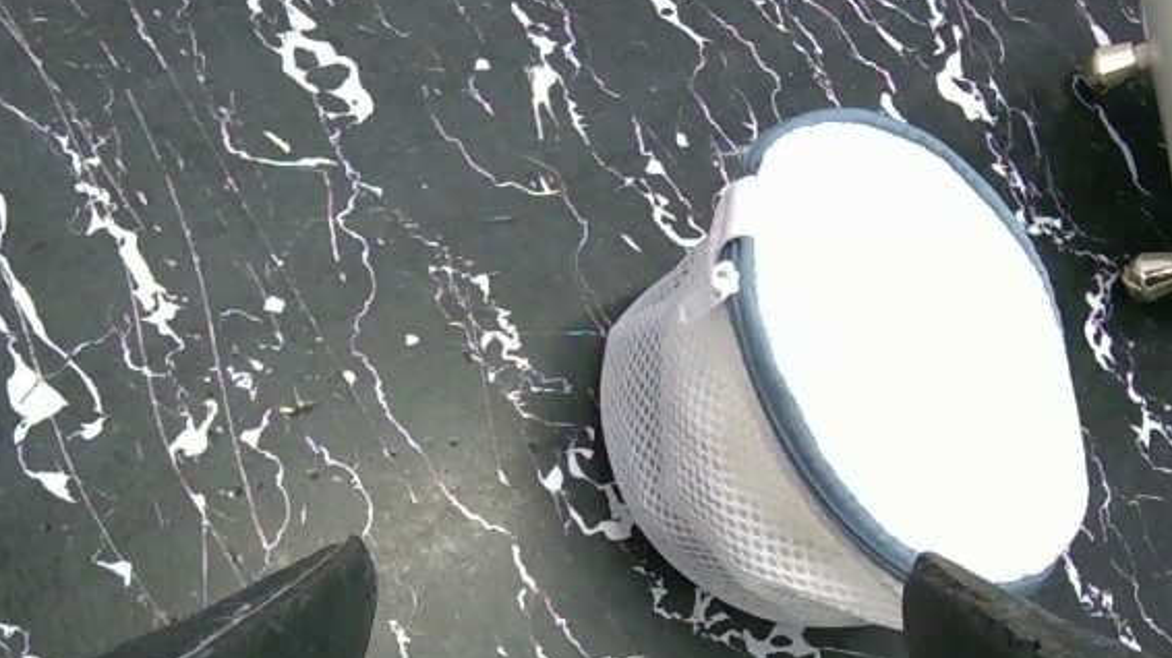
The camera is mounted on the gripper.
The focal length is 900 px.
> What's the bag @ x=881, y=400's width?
6.3 inches.
